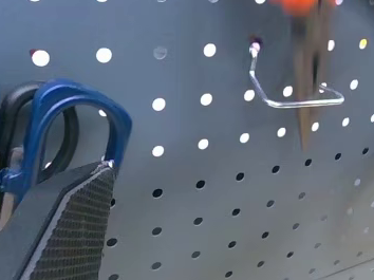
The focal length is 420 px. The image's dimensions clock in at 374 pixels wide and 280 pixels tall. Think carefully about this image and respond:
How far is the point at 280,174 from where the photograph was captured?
23.7 centimetres

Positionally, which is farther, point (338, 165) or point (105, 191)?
point (338, 165)

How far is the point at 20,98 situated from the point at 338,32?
0.146m

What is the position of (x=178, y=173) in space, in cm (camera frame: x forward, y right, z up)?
(20.9, -0.4, -1.7)

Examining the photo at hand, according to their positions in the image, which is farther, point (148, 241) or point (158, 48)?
point (148, 241)

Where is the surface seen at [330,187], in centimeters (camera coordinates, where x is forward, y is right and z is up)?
(25.9, 9.1, -3.0)

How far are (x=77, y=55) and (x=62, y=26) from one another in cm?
1.2

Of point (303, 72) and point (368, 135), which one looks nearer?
point (303, 72)

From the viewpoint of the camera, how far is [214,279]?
0.258 meters

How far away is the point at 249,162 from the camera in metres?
0.223

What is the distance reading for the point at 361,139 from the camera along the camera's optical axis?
24.8 cm

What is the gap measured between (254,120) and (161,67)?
2.31 inches

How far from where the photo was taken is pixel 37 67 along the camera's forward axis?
159 millimetres

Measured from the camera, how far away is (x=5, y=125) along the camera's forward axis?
14.9cm

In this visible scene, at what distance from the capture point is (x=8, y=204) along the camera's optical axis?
0.503 ft

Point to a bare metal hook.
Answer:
[288,105]

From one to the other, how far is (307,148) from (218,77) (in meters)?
0.078

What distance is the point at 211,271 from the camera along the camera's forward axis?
0.254m
